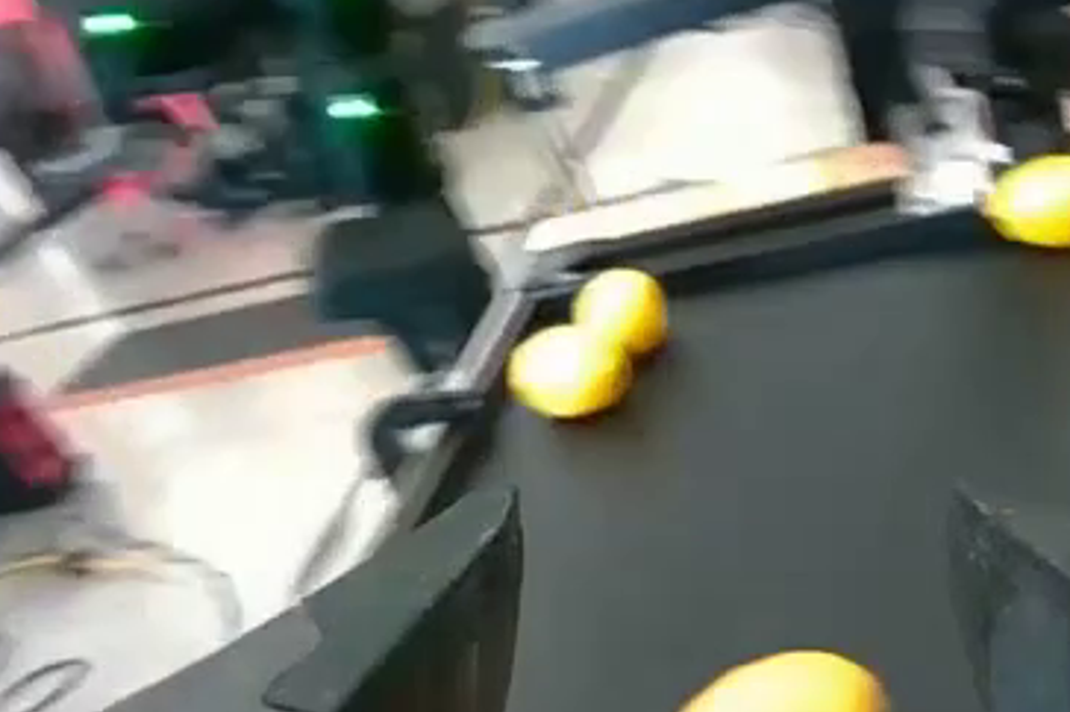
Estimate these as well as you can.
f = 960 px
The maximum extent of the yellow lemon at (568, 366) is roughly 8 cm.
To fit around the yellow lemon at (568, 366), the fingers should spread 5 cm.
